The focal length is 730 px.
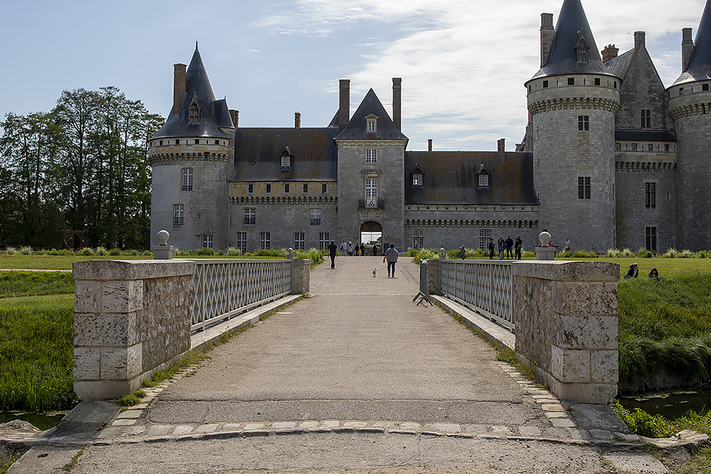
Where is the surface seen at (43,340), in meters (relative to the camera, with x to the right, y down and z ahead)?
(-5.31, 1.77, 12.57)

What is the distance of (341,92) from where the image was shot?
5371 centimetres

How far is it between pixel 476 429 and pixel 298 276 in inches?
563

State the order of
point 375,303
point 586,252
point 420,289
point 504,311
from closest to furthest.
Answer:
point 504,311, point 375,303, point 420,289, point 586,252

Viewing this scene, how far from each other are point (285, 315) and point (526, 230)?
125ft

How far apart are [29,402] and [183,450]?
584cm

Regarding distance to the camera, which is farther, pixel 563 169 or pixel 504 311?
pixel 563 169

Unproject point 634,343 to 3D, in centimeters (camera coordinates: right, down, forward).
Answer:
(555, 211, 1450)

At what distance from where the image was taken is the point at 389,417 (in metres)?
6.02

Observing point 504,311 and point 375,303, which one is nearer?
point 504,311

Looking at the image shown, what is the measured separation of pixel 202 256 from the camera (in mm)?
39629

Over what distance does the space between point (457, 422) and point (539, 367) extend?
169 centimetres

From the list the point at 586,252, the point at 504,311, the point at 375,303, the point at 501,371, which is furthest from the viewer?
the point at 586,252

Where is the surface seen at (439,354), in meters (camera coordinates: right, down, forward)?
(1.05, 1.47, 9.15)

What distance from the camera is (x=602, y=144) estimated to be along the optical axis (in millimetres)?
46661

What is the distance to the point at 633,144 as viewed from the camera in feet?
162

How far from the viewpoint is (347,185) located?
5090 centimetres

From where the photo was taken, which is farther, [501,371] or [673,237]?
[673,237]

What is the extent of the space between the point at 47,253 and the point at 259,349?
32669mm

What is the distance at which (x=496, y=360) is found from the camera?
865 centimetres

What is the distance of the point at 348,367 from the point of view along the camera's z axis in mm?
8145

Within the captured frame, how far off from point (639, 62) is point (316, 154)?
24.3 meters

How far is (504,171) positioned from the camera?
52710mm
